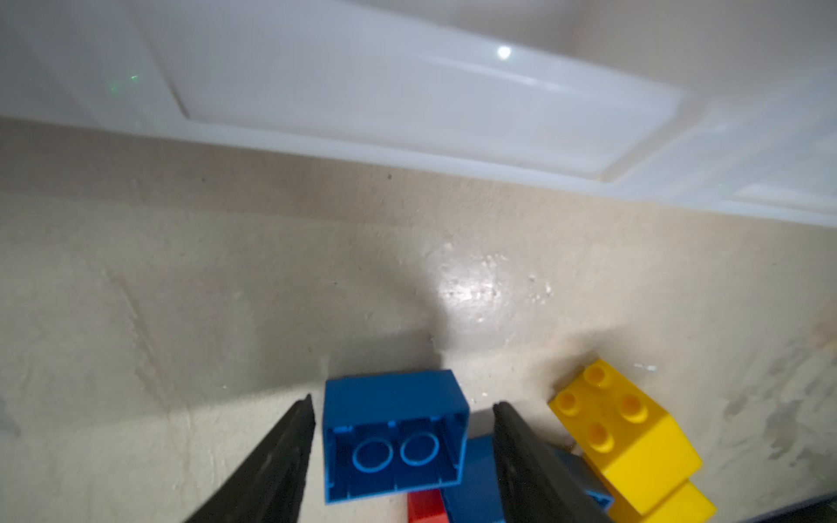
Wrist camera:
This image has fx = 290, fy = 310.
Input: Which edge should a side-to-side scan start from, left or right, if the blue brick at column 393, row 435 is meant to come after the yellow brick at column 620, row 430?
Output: right
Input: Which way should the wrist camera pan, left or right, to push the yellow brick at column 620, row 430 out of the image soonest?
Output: left
